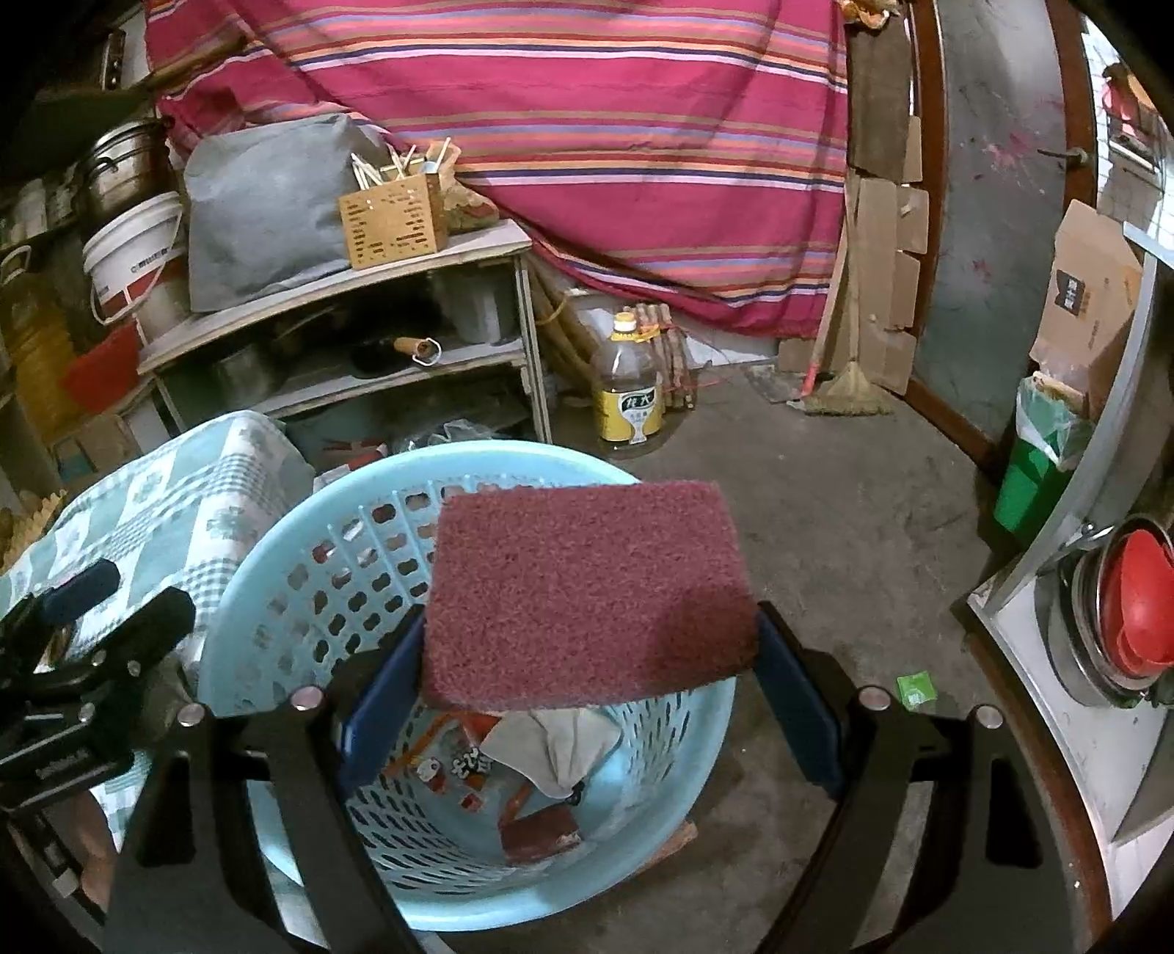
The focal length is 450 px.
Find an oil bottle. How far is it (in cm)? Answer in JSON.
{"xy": [625, 376], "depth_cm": 98.4}
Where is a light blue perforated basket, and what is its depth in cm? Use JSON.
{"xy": [344, 564], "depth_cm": 25.4}
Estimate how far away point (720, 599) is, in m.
0.108
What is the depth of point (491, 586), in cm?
10.8
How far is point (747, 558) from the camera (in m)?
0.834
